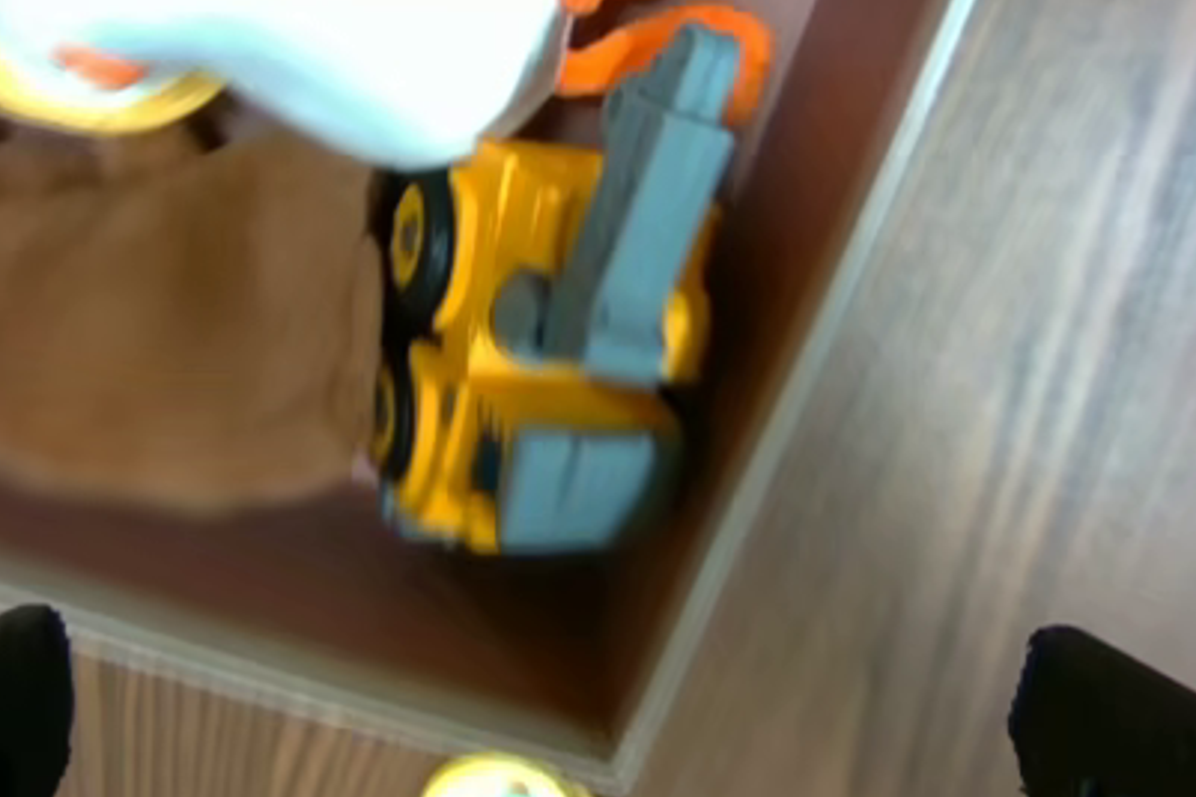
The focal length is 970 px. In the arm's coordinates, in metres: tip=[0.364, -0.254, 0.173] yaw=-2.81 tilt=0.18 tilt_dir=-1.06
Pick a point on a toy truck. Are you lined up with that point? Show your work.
Toy truck: pixel (547, 240)
Where the gripper would land: (560, 357)
Gap right in the picture ≈ -0.003 m
Gap up in the picture ≈ 0.019 m
Picture right, in the arm's axes = (cos(yaw), sin(yaw)) = (cos(-2.81), sin(-2.81)) = (-0.946, -0.326)
Picture up, in the arm's axes = (-sin(yaw), cos(yaw)) = (0.326, -0.946)
Move = gap right × picture right + gap up × picture up = -0.003 × (-0.946, -0.326) + 0.019 × (0.326, -0.946) = (0.009, -0.017) m
New position = tip + move = (0.364, -0.254) + (0.009, -0.017) = (0.373, -0.271) m
Distance to move = √(0.009² + (-0.017)²) = 0.019 m
Lined up (within 0.02 m)? 0.019 < 0.02, so yes
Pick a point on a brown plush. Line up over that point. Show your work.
Brown plush: pixel (129, 314)
Where the gripper would land: (560, 357)
Gap right in the picture ≈ -0.082 m
Gap up in the picture ≈ 0.007 m
Picture right, in the arm's axes = (cos(yaw), sin(yaw)) = (cos(-2.81), sin(-2.81)) = (-0.946, -0.326)
Picture up, in the arm's axes = (-sin(yaw), cos(yaw)) = (0.326, -0.946)
Move = gap right × picture right + gap up × picture up = -0.082 × (-0.946, -0.326) + 0.007 × (0.326, -0.946) = (0.080, 0.020) m
New position = tip + move = (0.364, -0.254) + (0.080, 0.020) = (0.444, -0.234) m
Distance to move = √(0.080² + 0.020²) = 0.082 m
Lined up before moving (within 0.02 m)? 0.082 ≥ 0.02, so no
